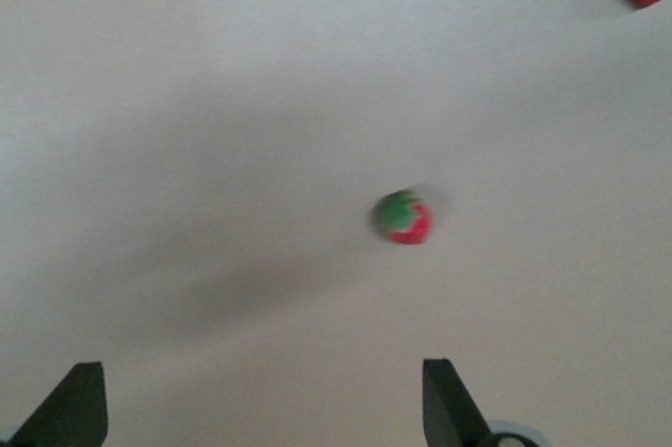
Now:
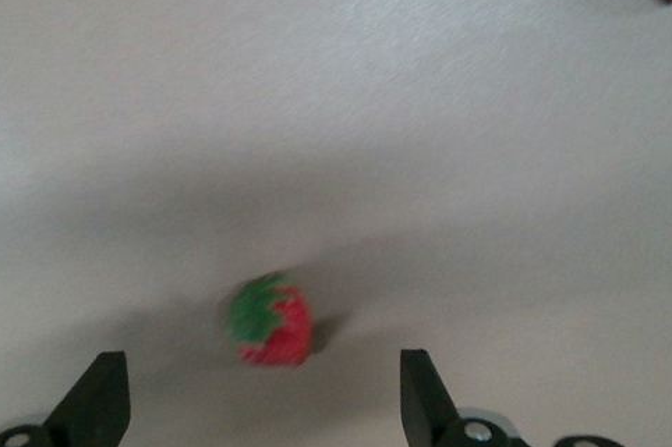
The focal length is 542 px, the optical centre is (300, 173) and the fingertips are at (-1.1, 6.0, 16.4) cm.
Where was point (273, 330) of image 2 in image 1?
[415, 220]
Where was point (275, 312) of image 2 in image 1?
[413, 211]
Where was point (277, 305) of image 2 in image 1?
[418, 206]
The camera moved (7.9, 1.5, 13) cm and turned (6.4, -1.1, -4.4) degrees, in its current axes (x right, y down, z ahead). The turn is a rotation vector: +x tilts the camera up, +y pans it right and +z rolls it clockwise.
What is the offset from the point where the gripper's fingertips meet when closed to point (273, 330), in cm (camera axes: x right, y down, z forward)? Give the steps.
In image 1: (415, 220)
Lens distortion: small
Corrected for the turn = (415, 220) rotated by (-6.4, 1.1, 4.4) degrees = (422, 291)
Parallax in x = 422 - 273 = 149 px
Pixels from centre = 422 - 300 = 122 px
Depth = (focal length * move right - pixels from centre * move ahead) / parallax = (542 * 7.9 - 122 * 13) / 149 = (4281.8 - 1586) / 149 = 2695.8 / 149 = 18.1 cm
Right of the camera = (x - centre x) * depth / focal length = (273 - 300) * 18.1 / 542 = -0.9 cm
Down from the camera = (y - centre y) * depth / focal length = (330 - 173) * 18.1 / 542 = 5.2 cm
From the fingertips = (right, down, depth) - fingertips = (-0.9, 5.2, 18.1) - (-1.1, 6.0, 16.4) = (0.2, -0.8, 1.7) cm
Between the fingers? no
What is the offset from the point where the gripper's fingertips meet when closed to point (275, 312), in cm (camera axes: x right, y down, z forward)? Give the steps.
In image 1: (413, 211)
Lens distortion: small
Corrected for the turn = (413, 211) rotated by (-6.4, 1.1, 4.4) degrees = (420, 282)
Parallax in x = 420 - 275 = 145 px
Pixels from centre = 420 - 300 = 120 px
Depth = (focal length * move right - pixels from centre * move ahead) / parallax = (542 * 7.9 - 120 * 13) / 145 = (4281.8 - 1560) / 145 = 2721.8 / 145 = 18.8 cm
Right of the camera = (x - centre x) * depth / focal length = (275 - 300) * 18.8 / 542 = -0.9 cm
Down from the camera = (y - centre y) * depth / focal length = (312 - 173) * 18.8 / 542 = 4.8 cm
From the fingertips = (right, down, depth) - fingertips = (-0.9, 4.8, 18.8) - (-1.1, 6.0, 16.4) = (0.2, -1.2, 2.4) cm
Between the fingers? no
